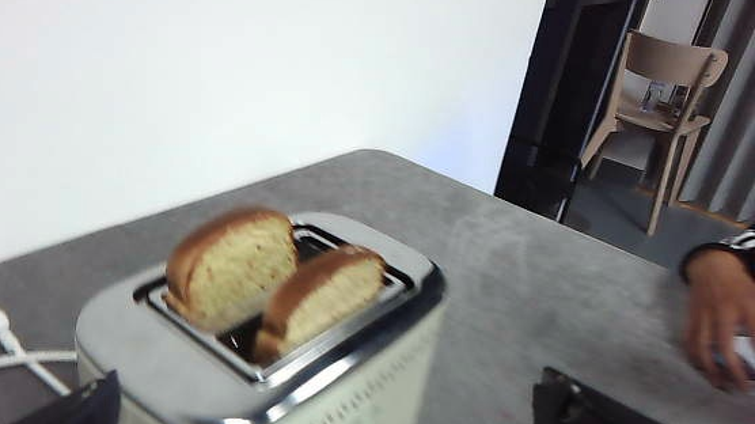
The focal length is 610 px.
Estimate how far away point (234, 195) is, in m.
0.949
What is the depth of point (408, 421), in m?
0.502
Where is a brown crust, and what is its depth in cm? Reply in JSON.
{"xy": [182, 258], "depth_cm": 38.9}
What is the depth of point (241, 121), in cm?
91.9
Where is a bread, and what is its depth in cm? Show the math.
Pixel: (228, 265)
Opposite edges: (208, 223), (254, 314)
Span in the image = sqrt((254 - 208)**2 + (314 - 223)**2) = 102 px
Real span ~ 6.7 cm
Depth = focal length * real span / span in the image = 610 * 6.7 / 102 = 40.1 cm
